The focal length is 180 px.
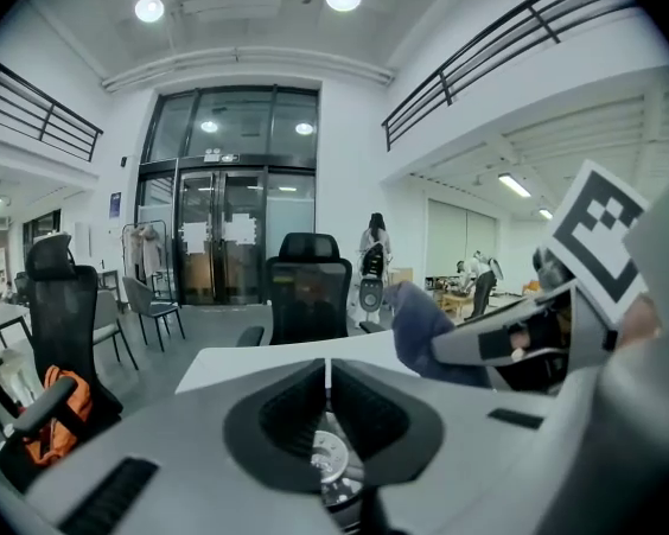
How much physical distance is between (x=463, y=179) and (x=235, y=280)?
15.969ft

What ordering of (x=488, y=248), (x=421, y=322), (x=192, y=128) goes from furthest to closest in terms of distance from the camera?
(x=488, y=248) → (x=192, y=128) → (x=421, y=322)

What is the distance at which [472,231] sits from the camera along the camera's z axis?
162.35 inches

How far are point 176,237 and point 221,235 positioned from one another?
0.855 metres

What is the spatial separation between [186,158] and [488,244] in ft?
24.674

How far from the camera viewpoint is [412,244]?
3.448 m

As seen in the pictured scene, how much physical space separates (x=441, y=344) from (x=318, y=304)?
0.924m

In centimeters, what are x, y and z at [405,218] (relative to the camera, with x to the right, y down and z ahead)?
(138.8, -95.8, 335.1)

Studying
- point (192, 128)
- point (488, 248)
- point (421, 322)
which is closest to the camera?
point (421, 322)

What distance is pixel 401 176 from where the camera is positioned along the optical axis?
2.902m

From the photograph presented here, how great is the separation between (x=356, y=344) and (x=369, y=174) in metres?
3.235

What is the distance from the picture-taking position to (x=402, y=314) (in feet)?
0.556

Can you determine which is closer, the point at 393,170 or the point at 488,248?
the point at 393,170

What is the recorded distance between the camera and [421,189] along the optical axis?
3.414 metres

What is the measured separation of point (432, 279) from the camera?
3.774 m

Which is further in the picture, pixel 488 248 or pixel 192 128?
pixel 488 248

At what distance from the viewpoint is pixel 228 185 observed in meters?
2.716

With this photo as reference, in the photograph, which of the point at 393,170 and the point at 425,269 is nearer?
the point at 393,170

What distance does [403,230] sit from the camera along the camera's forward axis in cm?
336.1

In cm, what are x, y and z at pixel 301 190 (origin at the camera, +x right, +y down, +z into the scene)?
(-59.0, -141.8, 311.1)

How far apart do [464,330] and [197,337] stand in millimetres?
2529

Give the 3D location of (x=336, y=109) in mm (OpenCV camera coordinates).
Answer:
(56, -2999, 2772)

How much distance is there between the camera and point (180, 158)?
2.303 m
